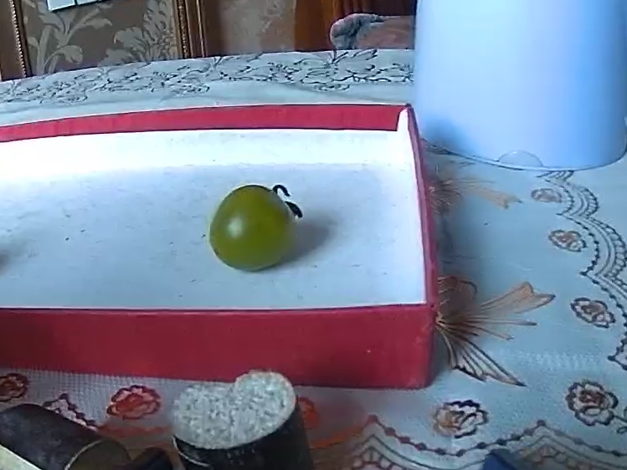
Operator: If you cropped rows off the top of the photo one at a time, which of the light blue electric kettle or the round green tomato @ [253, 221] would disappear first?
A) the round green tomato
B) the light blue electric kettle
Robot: B
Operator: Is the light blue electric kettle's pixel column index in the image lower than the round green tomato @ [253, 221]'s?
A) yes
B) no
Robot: B
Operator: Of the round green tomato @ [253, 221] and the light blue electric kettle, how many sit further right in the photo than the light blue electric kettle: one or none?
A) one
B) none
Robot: B
